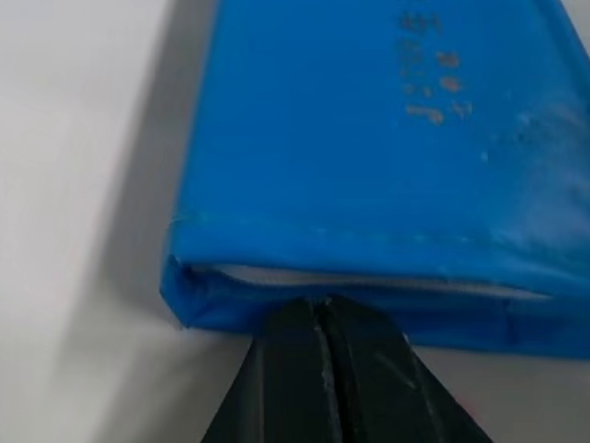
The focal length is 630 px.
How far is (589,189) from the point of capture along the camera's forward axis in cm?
10.8

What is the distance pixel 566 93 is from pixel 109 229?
93 mm

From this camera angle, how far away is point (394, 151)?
10.6 centimetres

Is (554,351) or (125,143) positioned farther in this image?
(125,143)

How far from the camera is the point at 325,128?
0.108 m

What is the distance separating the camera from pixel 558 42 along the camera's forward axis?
14.5 cm

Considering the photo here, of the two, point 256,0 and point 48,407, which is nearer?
point 48,407

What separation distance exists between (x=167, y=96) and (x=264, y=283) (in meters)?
0.065

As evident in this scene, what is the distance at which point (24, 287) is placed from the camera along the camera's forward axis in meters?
0.105

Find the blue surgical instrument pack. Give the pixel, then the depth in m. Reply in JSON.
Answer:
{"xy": [419, 111], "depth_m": 0.115}

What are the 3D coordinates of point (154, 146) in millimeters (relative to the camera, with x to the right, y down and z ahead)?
(-29, -16, 131)

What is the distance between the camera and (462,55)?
5.18 inches

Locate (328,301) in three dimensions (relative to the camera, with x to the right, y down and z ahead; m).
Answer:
(0.005, 0.011, 0.087)

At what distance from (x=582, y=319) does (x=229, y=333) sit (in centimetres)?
5.9

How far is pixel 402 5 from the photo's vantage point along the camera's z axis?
0.467 feet

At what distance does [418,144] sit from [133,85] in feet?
0.235

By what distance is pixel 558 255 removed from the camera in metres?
0.094

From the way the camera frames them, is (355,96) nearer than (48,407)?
No
